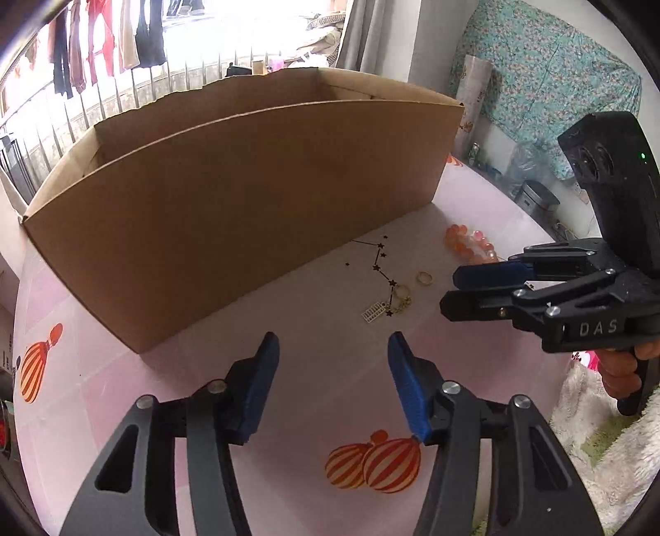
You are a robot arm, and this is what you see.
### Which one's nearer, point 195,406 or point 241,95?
Point 195,406

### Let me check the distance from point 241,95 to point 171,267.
232 mm

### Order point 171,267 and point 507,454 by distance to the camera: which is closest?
Point 507,454

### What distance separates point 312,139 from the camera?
99 mm

